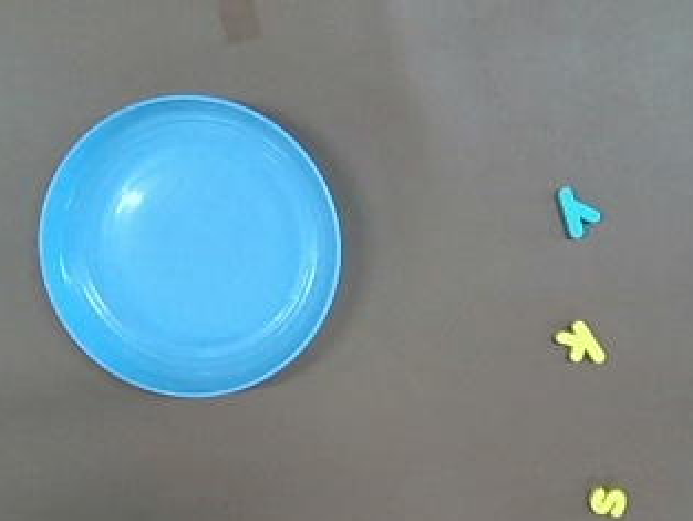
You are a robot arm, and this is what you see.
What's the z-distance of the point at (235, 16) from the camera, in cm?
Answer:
57.6
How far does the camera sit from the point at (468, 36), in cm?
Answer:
57.3
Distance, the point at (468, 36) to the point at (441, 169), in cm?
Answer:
8.8
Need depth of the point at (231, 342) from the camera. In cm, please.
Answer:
58.7
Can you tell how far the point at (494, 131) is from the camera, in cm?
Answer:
57.8
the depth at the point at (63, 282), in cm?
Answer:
57.3
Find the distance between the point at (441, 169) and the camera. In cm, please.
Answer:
58.1
